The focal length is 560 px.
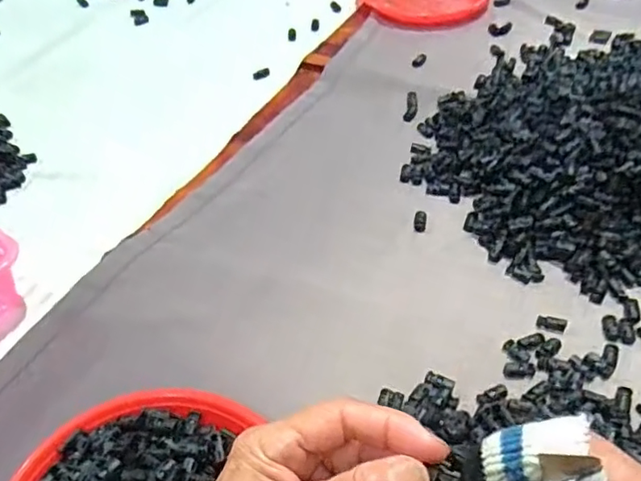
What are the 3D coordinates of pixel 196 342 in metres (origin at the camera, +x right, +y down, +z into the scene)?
(-0.129, 0.108, 0.559)

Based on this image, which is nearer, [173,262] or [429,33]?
[173,262]

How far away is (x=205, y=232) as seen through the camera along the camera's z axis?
0.651 metres

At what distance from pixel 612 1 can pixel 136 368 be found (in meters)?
1.027

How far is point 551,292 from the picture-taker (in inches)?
24.47

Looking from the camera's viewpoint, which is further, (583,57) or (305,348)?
(583,57)

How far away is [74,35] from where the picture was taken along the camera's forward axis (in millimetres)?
1093

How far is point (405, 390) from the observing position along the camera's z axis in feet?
1.700

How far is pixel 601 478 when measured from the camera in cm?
17.2

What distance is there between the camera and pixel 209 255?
62.2 centimetres

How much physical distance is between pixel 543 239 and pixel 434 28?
53.6cm

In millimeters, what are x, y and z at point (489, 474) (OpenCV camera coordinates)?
(60, 84, 193)

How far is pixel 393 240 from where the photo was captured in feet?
2.224

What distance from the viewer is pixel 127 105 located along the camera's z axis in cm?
92.2

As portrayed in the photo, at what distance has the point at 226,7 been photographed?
3.732ft

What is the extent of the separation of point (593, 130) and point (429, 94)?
9.94 inches

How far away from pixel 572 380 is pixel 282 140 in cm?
48.8

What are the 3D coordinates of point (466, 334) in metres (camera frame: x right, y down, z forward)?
(0.145, 0.099, 0.571)

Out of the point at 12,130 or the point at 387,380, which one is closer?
the point at 387,380

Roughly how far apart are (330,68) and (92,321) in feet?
1.933

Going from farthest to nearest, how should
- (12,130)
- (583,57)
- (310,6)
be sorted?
(310,6), (583,57), (12,130)

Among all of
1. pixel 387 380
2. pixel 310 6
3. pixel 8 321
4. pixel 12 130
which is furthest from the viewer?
pixel 310 6

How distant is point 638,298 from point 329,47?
64.2 cm
